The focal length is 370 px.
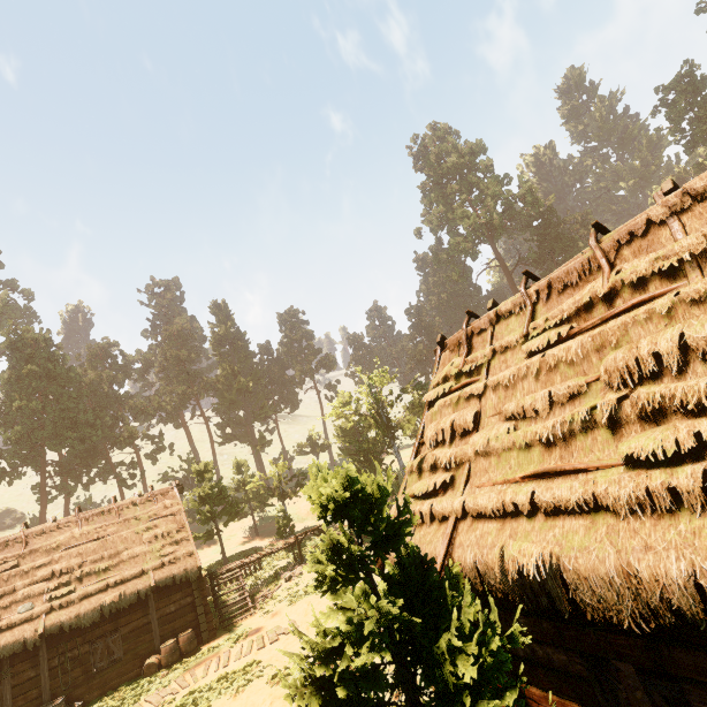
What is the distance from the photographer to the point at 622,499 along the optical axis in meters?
4.29

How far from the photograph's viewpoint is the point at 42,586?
16723 mm

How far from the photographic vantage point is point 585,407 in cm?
554

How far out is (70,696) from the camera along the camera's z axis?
15187 mm

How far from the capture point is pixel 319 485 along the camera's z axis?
4751 millimetres

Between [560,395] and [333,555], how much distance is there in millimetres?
4367

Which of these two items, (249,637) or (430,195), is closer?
(249,637)

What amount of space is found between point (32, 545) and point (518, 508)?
23.9 metres

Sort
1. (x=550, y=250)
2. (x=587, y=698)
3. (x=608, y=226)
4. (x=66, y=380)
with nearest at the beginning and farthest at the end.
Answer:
(x=587, y=698) < (x=66, y=380) < (x=550, y=250) < (x=608, y=226)

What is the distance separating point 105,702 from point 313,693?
18.1 m

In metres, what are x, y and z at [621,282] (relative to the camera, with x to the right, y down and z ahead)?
(4.60, -1.22, 6.36)

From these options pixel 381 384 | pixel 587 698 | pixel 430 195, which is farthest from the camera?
pixel 430 195

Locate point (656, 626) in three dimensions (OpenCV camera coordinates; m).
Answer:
(3.38, 3.04, 4.15)

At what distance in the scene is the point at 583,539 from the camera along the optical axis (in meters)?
4.52

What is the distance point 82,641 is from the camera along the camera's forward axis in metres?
15.9

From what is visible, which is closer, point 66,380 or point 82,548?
point 82,548

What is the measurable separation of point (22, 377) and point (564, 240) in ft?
227

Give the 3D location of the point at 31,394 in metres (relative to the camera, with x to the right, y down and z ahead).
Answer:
(-34.82, 4.42, 39.65)

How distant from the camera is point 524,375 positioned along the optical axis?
23.3 feet

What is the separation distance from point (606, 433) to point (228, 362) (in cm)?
6206

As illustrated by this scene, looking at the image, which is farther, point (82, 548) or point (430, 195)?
point (430, 195)

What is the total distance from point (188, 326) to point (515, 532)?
63178mm

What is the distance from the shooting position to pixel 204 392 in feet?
190
